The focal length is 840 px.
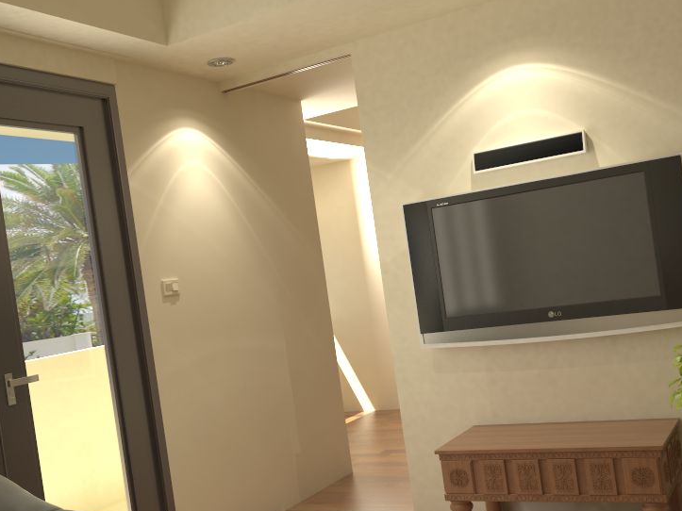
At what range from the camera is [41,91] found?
3.85 meters

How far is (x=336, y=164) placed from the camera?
8.35 meters

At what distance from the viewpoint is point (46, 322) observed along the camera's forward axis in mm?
3727

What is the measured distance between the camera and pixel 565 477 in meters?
3.56

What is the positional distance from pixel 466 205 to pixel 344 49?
114 cm

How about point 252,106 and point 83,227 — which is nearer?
point 83,227

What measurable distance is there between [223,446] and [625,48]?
2890 mm

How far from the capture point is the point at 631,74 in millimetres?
3877

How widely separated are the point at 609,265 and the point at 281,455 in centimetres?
232

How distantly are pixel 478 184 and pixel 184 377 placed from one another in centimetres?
183

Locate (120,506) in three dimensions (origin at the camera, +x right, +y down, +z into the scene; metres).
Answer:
(-1.05, 1.20, 3.94)

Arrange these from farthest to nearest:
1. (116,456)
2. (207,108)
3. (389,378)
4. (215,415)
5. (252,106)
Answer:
(389,378), (252,106), (207,108), (215,415), (116,456)

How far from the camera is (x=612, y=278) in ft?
12.6

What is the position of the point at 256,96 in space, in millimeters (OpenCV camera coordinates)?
(-538, -1005, 5353)

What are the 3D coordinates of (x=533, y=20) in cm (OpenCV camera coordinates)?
(93, -113, 409)

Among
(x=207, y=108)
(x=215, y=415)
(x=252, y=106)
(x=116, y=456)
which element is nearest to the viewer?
(x=116, y=456)

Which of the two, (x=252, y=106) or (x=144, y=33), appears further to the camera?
(x=252, y=106)

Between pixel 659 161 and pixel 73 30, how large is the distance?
2.66m

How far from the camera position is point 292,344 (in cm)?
533

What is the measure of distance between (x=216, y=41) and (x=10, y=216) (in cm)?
134

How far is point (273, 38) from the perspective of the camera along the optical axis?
4.29m

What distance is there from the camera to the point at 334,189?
837 centimetres

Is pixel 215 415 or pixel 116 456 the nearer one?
pixel 116 456
